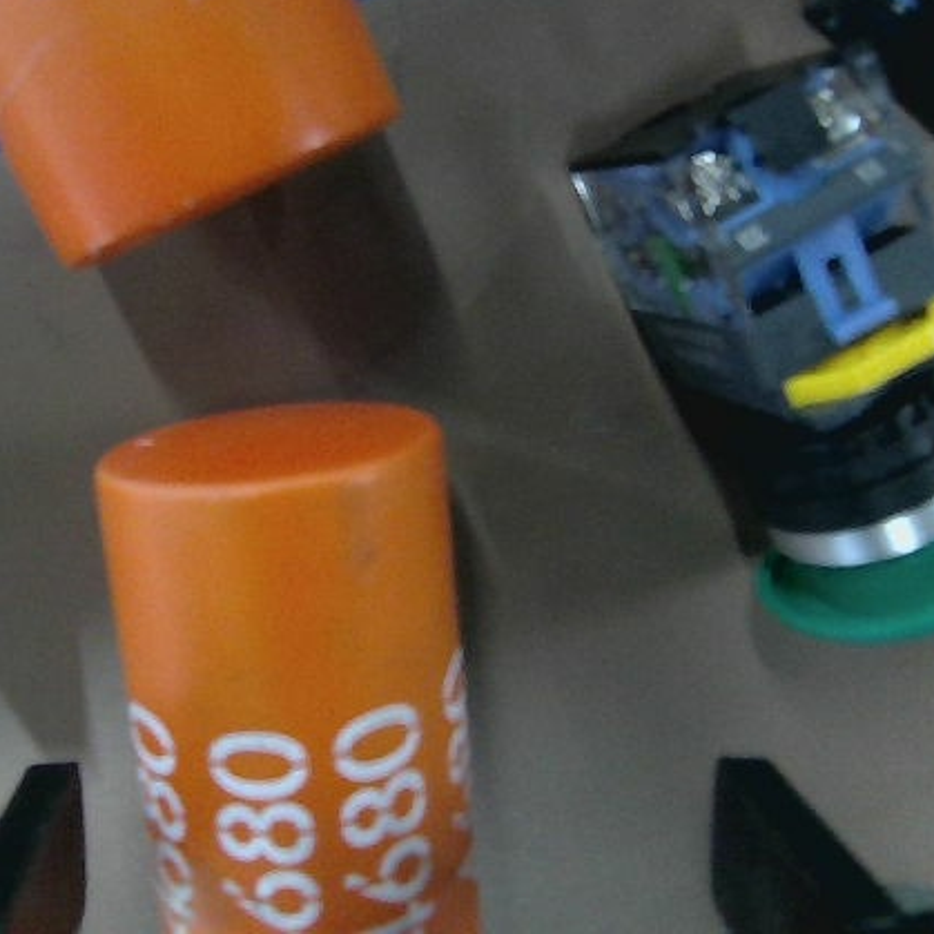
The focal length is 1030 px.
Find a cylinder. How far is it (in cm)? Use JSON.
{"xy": [279, 533], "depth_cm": 11.5}
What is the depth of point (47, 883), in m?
0.13
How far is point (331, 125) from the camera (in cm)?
11.2
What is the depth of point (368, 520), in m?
0.12
